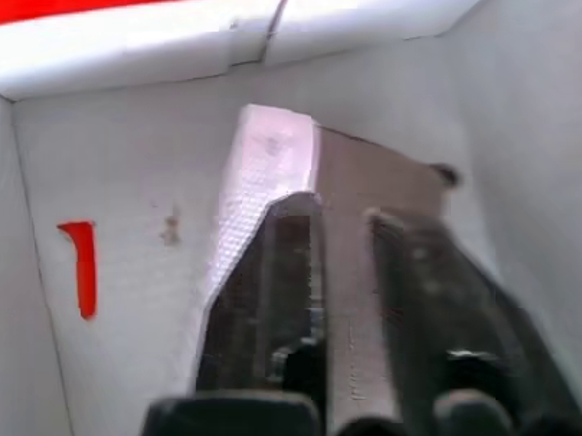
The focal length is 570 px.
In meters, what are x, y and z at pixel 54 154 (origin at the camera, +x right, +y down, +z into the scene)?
(-0.067, -0.018, 0.161)

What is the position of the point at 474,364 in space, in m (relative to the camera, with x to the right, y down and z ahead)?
(0.021, 0.017, 0.066)

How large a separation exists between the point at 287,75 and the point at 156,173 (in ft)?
0.170

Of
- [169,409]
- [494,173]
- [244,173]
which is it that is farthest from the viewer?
[494,173]

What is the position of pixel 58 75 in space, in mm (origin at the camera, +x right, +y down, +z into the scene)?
(-60, -37, 146)

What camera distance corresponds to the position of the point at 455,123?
0.615ft

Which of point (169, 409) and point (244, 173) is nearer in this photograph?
point (169, 409)

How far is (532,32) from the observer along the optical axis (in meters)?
0.146

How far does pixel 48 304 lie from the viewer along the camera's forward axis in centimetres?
15.7

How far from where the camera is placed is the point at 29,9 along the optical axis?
0.352 feet

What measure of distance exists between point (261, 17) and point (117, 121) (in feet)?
0.185

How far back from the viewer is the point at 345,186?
0.129 meters

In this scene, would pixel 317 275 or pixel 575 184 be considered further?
pixel 575 184

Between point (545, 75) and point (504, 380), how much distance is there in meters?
0.106

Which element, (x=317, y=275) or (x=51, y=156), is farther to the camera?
(x=51, y=156)

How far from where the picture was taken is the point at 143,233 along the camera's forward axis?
6.44 inches

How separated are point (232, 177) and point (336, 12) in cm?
5.2

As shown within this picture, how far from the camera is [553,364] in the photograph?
0.067m

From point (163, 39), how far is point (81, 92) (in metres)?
0.041

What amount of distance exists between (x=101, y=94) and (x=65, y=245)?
4.5cm

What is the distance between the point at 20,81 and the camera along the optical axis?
144 mm

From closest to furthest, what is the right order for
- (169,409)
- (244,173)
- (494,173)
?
(169,409) → (244,173) → (494,173)

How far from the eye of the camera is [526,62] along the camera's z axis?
0.151m
